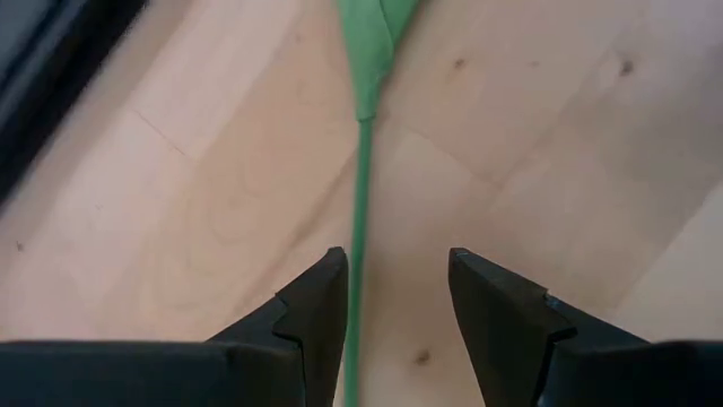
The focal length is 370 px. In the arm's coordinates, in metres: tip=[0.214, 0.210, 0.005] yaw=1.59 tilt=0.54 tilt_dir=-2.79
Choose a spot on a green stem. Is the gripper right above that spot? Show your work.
Green stem: pixel (362, 192)
Where the gripper would land: (402, 270)
Error right in the image ≈ -0.013 m
Error up in the image ≈ 0.026 m
Image right, in the arm's axes = (cos(yaw), sin(yaw)) = (cos(1.59), sin(1.59)) = (-0.019, 1.000)
Image up, in the arm's axes = (-sin(yaw), cos(yaw)) = (-1.000, -0.019)
Move = error right × image right + error up × image up = -0.013 × (-0.019, 1.000) + 0.026 × (-1.000, -0.019) = (-0.026, -0.013) m
Goal = tip + move = (0.214, 0.210) + (-0.026, -0.013) = (0.188, 0.197) m
Length of the move = √((-0.026)² + (-0.013)²) = 0.029 m
Lined up (within 0.02 m)? 0.029 ≥ 0.02, so no
